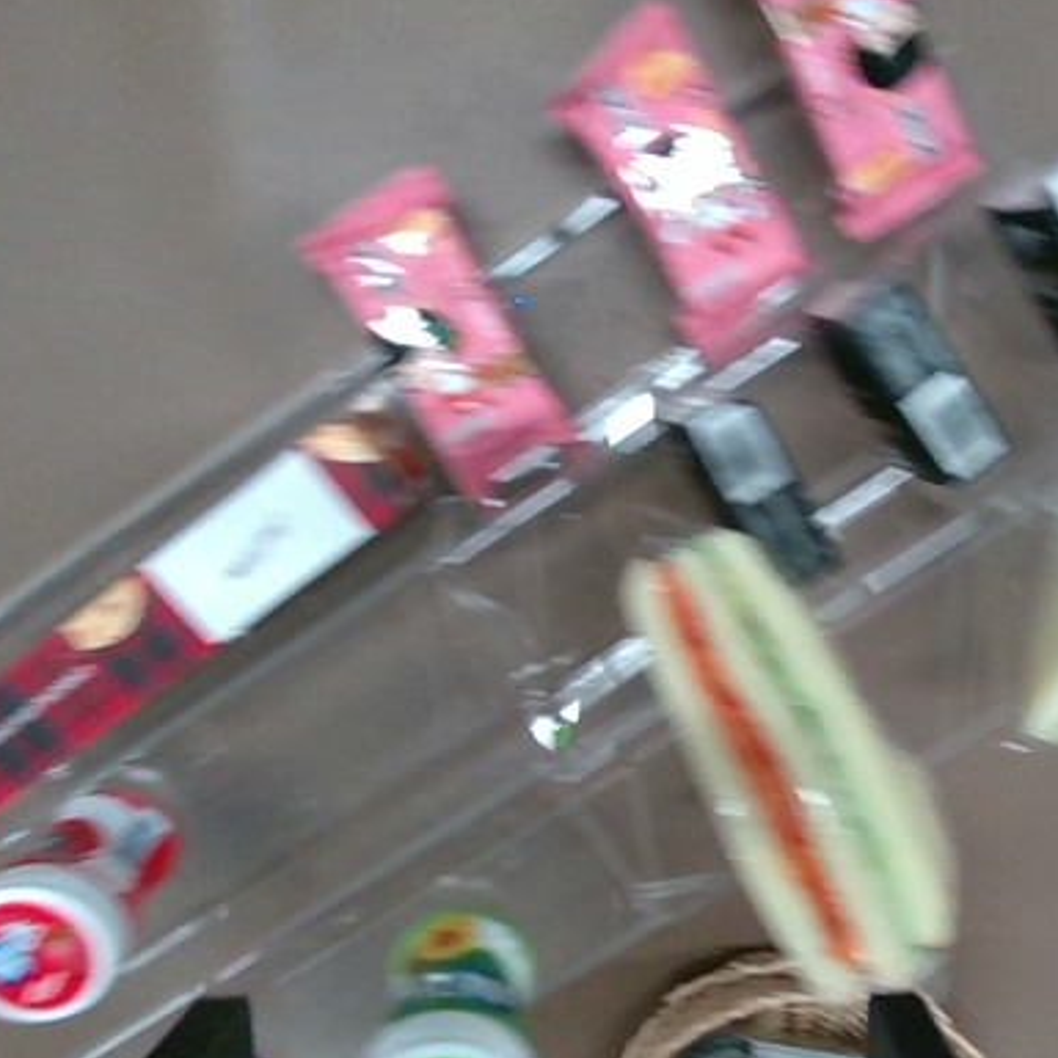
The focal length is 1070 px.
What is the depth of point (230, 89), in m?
0.45
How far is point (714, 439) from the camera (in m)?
0.36
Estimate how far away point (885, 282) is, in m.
0.35
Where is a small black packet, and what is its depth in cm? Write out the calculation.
Pixel: (896, 362)
Endpoints: (854, 297), (974, 478)
Size in the image = sqrt((974 - 854)**2 + (478 - 297)**2) = 217 px
Real size ~ 7.6 cm
Distance = focal length * real size / size in the image = 1070 * 7.6 / 217 = 37.5 cm
